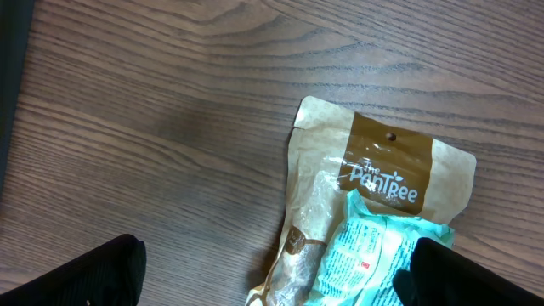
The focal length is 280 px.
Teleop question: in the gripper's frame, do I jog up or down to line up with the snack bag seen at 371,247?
down

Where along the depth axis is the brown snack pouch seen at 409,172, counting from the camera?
210 millimeters

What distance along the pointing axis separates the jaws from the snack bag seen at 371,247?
71 millimeters

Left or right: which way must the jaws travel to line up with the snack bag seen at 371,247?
right

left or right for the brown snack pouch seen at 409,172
right

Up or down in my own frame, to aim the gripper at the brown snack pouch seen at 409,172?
down

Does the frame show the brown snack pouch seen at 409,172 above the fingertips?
yes

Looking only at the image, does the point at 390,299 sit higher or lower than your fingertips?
lower

